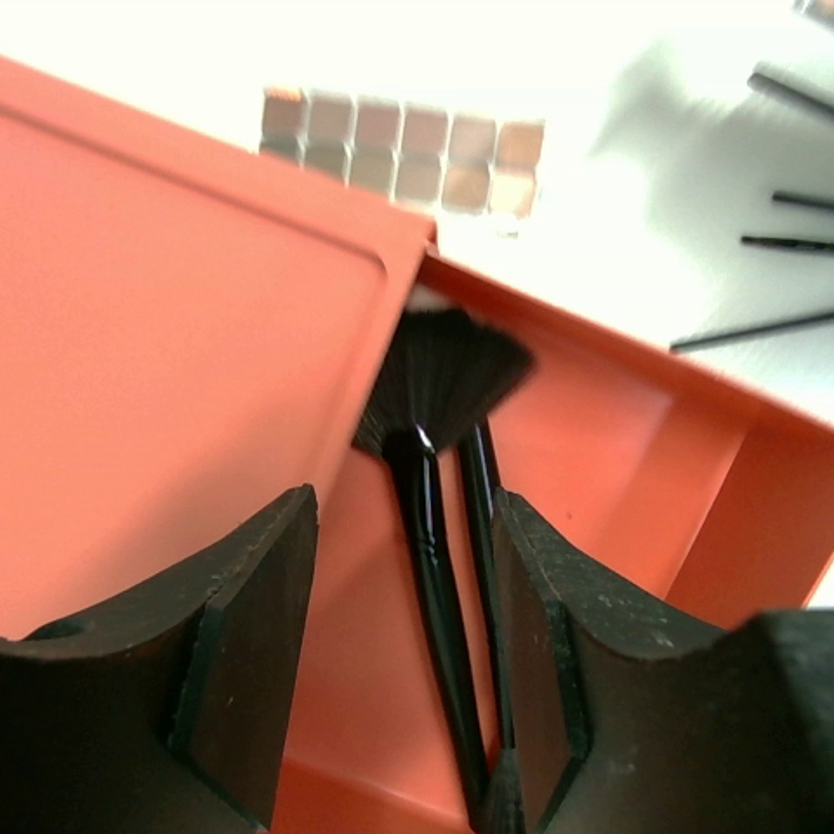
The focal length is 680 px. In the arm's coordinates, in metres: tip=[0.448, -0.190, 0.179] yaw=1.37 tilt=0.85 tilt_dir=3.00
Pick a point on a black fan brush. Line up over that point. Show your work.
Black fan brush: pixel (436, 372)
Spot straight below the gripper: (429, 469)
Error right in the image ≈ 0.004 m
Error up in the image ≈ 0.031 m
Image right, in the arm's axes = (cos(yaw), sin(yaw)) = (cos(1.37), sin(1.37)) = (0.199, 0.980)
Image up, in the arm's axes = (-sin(yaw), cos(yaw)) = (-0.980, 0.199)
Move = error right · image right + error up · image up = 0.004 · (0.199, 0.980) + 0.031 · (-0.980, 0.199) = (-0.030, 0.010) m
New position = tip + move = (0.448, -0.190) + (-0.030, 0.010) = (0.418, -0.180) m
Length of the move = √((-0.030)² + 0.010²) = 0.032 m
Lined up before the move (within 0.02 m)? 0.032 ≥ 0.02, so no
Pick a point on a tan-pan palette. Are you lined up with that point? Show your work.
Tan-pan palette: pixel (402, 152)
Spot straight below the gripper: (429, 469)
Error right in the image ≈ -0.017 m
Error up in the image ≈ 0.132 m
Image right, in the arm's axes = (cos(yaw), sin(yaw)) = (cos(1.37), sin(1.37)) = (0.199, 0.980)
Image up, in the arm's axes = (-sin(yaw), cos(yaw)) = (-0.980, 0.199)
Move = error right · image right + error up · image up = -0.017 · (0.199, 0.980) + 0.132 · (-0.980, 0.199) = (-0.133, 0.010) m
New position = tip + move = (0.448, -0.190) + (-0.133, 0.010) = (0.315, -0.180) m
Length of the move = √((-0.133)² + 0.010²) = 0.133 m
Lined up (within 0.02 m)? 0.133 ≥ 0.02, so no
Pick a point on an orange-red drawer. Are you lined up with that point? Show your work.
Orange-red drawer: pixel (775, 504)
Spot straight below the gripper: (429, 469)
Error right in the image ≈ 0.107 m
Error up in the image ≈ -0.011 m
Image right, in the arm's axes = (cos(yaw), sin(yaw)) = (cos(1.37), sin(1.37)) = (0.199, 0.980)
Image up, in the arm's axes = (-sin(yaw), cos(yaw)) = (-0.980, 0.199)
Move = error right · image right + error up · image up = 0.107 · (0.199, 0.980) + (-0.011) · (-0.980, 0.199) = (0.032, 0.103) m
New position = tip + move = (0.448, -0.190) + (0.032, 0.103) = (0.480, -0.087) m
Length of the move = √(0.032² + 0.103²) = 0.108 m
Lined up (within 0.02 m)? 0.108 ≥ 0.02, so no
